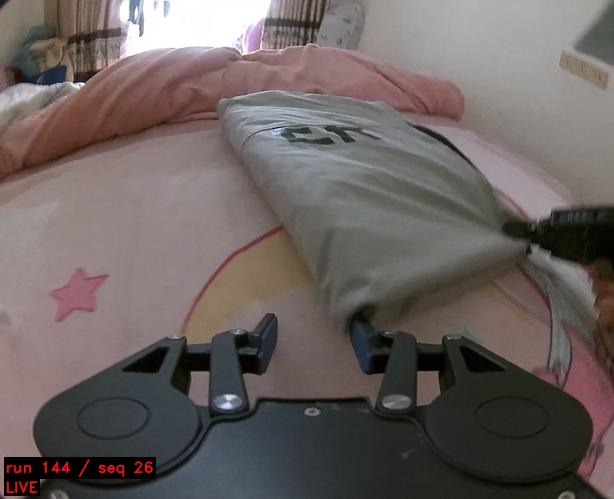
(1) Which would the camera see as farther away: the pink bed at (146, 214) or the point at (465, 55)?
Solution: The point at (465, 55)
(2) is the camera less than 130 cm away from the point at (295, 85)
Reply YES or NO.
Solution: YES
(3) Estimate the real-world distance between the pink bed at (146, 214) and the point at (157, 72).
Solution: 41.3 cm
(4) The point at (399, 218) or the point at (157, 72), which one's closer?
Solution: The point at (399, 218)
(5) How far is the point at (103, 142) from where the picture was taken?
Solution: 41.1 cm
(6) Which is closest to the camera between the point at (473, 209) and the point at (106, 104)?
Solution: The point at (473, 209)
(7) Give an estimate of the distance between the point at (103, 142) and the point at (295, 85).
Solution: 46.5 cm
